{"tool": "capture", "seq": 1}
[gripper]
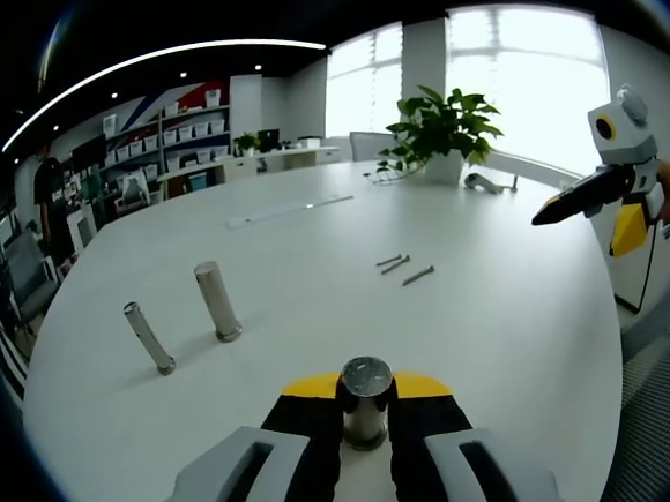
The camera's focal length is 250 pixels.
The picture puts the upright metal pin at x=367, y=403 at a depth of 7.9 cm.
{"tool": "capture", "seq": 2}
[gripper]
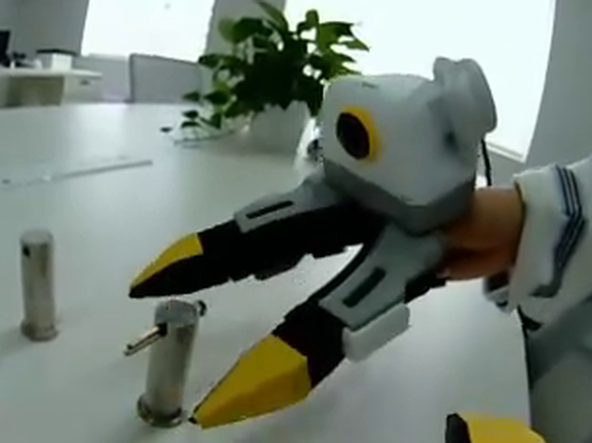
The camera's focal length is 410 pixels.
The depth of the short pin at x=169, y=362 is 16.8 cm.
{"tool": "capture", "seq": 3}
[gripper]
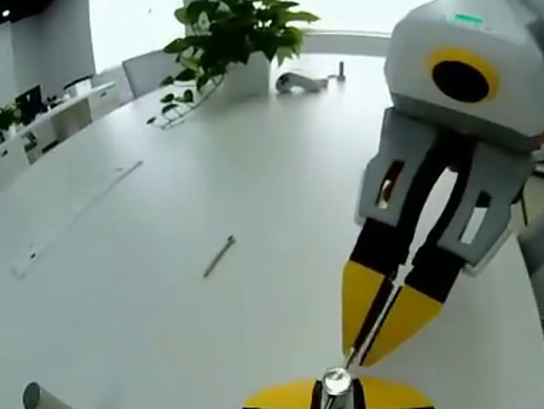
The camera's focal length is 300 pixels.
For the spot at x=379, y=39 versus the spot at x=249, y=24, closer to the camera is the spot at x=249, y=24.
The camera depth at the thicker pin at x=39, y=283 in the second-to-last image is 19.3 cm.
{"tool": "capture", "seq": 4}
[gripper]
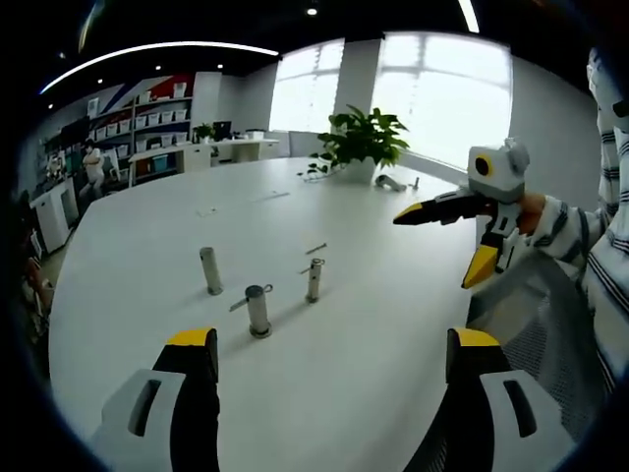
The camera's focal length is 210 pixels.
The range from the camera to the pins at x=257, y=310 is 19.1 cm.
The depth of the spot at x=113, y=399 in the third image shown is 16.5 cm.
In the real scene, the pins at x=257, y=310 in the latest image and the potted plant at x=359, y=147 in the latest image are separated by 82.1 cm, point to point.
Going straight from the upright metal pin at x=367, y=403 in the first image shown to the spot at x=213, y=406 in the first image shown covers 11.8 cm.
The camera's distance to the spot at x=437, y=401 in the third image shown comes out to 13.7 cm.
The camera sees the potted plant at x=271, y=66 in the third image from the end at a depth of 90.6 cm.
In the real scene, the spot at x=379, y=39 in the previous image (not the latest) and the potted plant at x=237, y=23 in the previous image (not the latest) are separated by 168.7 cm, point to point.
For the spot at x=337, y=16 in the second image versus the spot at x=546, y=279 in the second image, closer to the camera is the spot at x=546, y=279 in the second image.
